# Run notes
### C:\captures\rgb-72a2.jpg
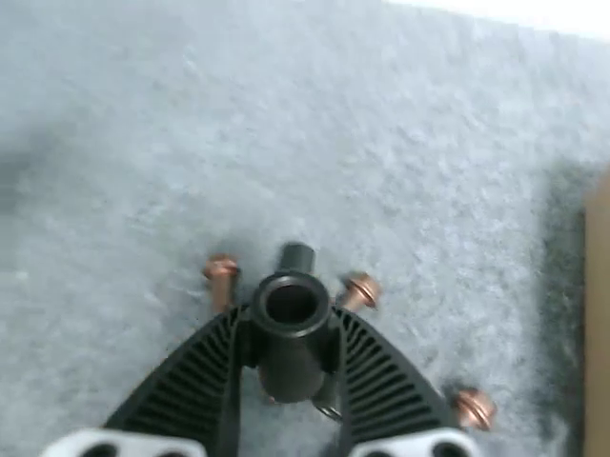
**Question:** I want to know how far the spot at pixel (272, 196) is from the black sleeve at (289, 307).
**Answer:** 152 mm

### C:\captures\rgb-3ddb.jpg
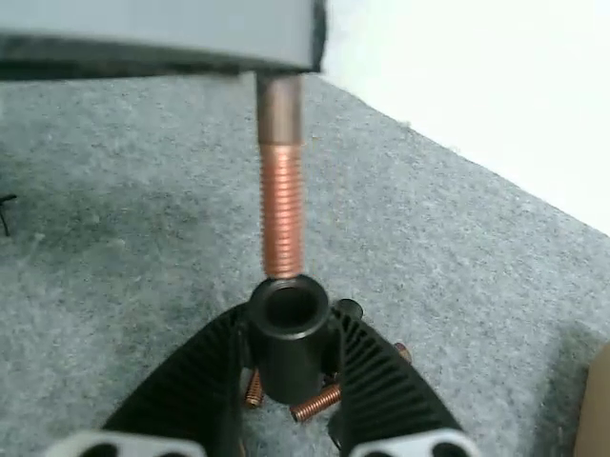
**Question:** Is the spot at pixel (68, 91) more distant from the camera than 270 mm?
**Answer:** Yes

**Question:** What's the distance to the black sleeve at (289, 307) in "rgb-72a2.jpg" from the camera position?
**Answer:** 118 mm

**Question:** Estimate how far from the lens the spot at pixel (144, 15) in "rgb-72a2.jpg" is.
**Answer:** 397 mm

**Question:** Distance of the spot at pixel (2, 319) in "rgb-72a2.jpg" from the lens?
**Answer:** 226 mm

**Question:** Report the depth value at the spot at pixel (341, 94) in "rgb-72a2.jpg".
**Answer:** 314 mm

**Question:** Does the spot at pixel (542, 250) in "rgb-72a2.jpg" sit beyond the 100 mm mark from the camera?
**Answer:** Yes

